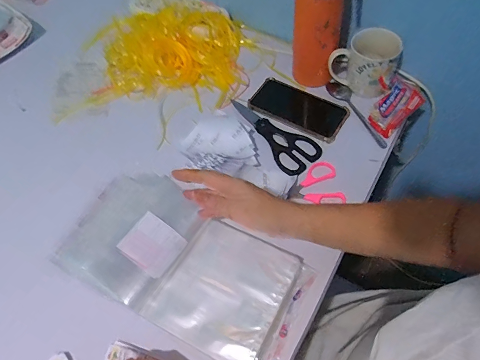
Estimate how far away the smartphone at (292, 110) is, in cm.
62.2
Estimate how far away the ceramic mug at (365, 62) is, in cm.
61.1
